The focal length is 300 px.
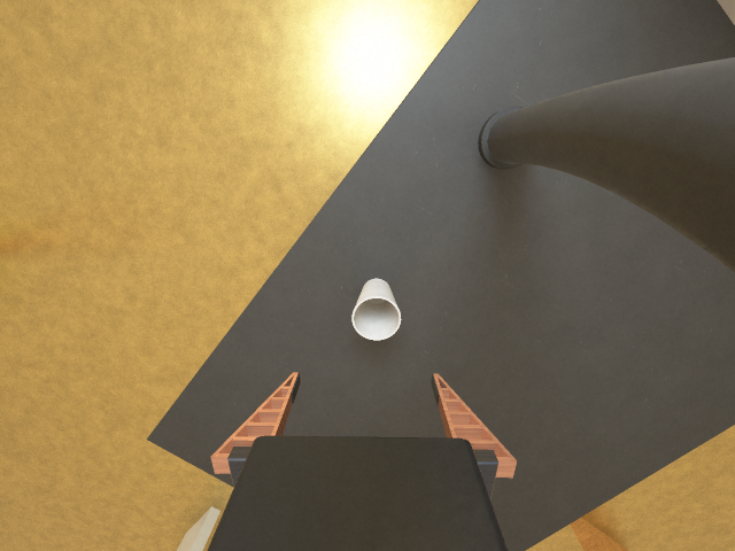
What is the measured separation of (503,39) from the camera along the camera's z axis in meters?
0.444

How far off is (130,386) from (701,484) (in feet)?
10.301

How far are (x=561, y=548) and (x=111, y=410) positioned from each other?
277.8 cm

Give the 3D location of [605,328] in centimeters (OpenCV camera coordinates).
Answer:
(47.1, 10.5, 59.7)

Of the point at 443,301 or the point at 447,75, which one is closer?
the point at 447,75

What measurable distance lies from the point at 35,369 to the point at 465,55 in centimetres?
229.5

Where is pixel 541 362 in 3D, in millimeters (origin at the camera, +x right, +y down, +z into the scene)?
(361, 180, 626)

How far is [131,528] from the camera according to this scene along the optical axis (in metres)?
1.952

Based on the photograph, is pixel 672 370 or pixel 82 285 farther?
pixel 82 285

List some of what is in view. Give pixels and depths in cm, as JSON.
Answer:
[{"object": "cup", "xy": [376, 311], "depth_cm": 56.4}]

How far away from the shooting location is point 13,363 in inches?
60.56

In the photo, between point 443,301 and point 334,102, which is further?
point 334,102

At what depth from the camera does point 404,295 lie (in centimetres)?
58.5

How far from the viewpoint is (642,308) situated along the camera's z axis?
580mm

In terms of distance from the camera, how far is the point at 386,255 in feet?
1.836

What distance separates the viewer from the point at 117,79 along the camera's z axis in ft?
3.602

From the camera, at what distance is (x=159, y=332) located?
4.760 ft

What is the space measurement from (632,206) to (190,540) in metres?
2.567
